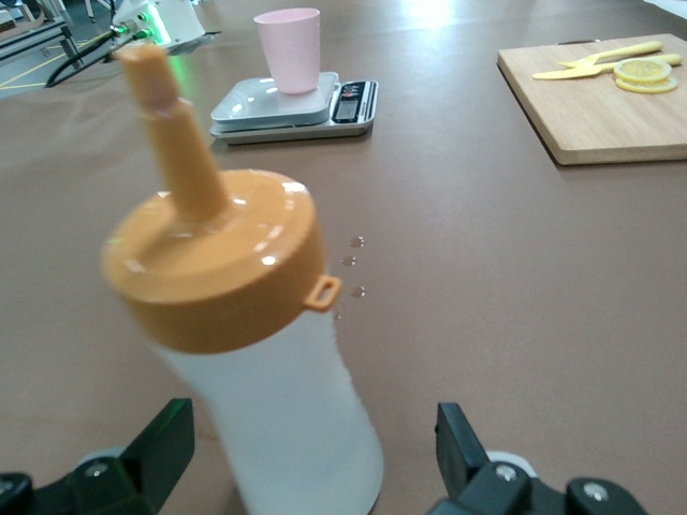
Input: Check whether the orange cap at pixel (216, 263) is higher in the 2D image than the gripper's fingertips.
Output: yes
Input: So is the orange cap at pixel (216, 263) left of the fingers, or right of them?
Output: left
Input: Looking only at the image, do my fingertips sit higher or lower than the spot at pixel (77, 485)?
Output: higher
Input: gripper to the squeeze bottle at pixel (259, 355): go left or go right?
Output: left
